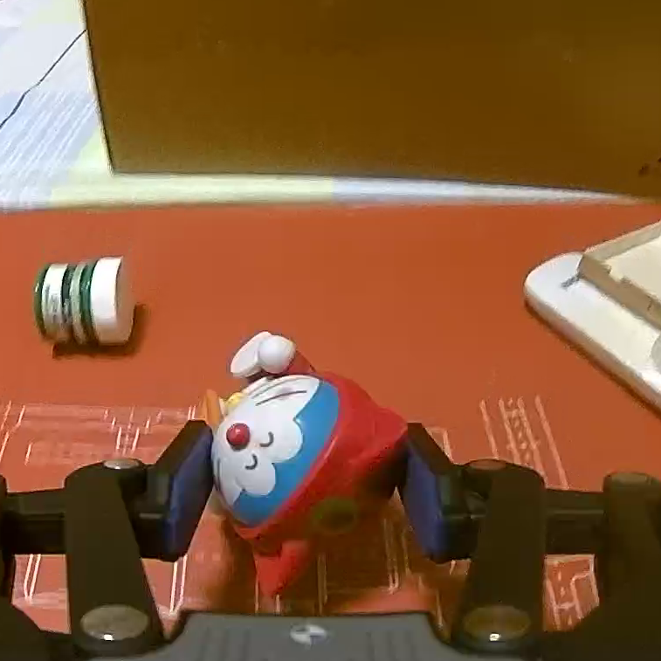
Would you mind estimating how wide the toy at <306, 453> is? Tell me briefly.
The toy at <306, 453>: about 40 millimeters.
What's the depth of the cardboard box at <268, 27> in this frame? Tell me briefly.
The cardboard box at <268, 27> sits about 281 millimeters away.
